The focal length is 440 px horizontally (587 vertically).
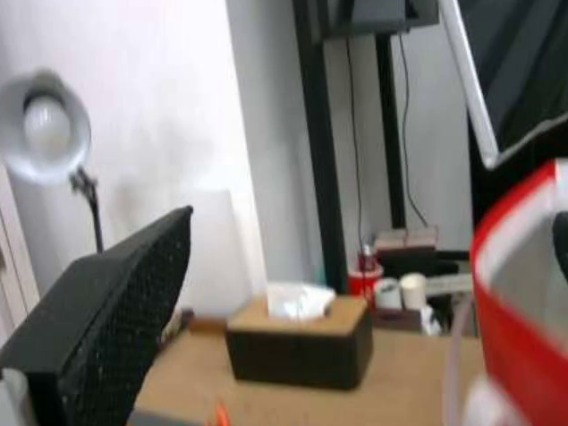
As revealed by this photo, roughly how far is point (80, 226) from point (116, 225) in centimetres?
13.3

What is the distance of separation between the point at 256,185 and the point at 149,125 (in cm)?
25.9

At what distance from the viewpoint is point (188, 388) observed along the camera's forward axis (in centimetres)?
77.5

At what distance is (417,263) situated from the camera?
4.143 ft

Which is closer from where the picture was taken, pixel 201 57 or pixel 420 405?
pixel 420 405

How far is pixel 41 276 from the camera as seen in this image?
118.6 centimetres

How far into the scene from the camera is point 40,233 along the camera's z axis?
46.43 inches

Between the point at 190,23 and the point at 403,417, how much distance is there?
63.2cm

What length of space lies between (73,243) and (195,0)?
0.623 metres

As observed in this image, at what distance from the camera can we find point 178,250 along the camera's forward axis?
0.114 metres

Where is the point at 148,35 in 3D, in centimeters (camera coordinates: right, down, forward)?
(-26.4, -26.2, 88.7)

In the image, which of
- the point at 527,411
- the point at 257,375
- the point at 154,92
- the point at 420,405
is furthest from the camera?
the point at 154,92

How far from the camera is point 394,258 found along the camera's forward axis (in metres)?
1.266

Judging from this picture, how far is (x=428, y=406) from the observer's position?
0.598 metres

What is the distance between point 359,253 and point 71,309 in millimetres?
1144

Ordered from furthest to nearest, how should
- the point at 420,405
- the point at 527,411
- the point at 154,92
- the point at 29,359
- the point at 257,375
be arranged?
the point at 154,92, the point at 257,375, the point at 420,405, the point at 527,411, the point at 29,359

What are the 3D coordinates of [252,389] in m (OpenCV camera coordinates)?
(-0.049, 0.218, 0.727)

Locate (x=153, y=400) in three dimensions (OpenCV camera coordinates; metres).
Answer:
(-0.217, 0.238, 0.769)

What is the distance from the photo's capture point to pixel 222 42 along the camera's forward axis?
2.643 ft

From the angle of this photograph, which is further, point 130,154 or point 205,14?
point 130,154

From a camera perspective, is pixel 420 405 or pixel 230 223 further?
pixel 230 223

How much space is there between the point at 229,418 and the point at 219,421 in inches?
1.55

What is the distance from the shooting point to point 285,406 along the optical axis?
2.206 ft
